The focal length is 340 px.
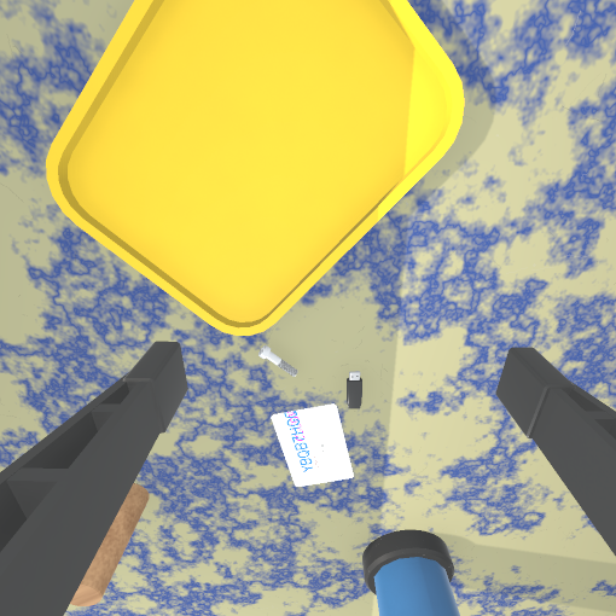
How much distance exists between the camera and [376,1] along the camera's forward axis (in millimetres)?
162

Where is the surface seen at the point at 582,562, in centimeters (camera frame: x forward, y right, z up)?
(35.4, 29.4, -27.2)

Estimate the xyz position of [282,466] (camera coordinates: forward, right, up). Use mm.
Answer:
(298, -23, -139)

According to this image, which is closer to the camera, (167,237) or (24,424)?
(167,237)

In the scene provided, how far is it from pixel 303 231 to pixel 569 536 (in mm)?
408

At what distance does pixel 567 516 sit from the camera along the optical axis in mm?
323

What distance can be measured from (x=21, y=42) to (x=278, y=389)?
249mm

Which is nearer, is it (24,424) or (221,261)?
(221,261)

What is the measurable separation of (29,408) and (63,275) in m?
0.126

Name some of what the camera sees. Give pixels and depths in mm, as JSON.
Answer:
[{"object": "plug", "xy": [354, 390], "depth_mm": 256}, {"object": "bolt", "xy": [277, 360], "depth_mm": 243}, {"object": "cylinder", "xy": [111, 548], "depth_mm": 261}, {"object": "tray", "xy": [253, 131], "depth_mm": 186}, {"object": "card", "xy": [313, 445], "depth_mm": 286}]

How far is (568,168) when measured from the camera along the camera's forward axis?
7.64 inches

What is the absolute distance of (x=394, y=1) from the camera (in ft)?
0.511

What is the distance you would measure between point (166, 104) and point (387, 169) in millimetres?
126

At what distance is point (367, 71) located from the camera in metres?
0.174

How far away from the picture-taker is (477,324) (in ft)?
0.779

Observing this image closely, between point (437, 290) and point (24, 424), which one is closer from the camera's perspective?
point (437, 290)

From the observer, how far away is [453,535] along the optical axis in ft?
1.103

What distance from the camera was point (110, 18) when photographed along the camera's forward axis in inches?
6.67
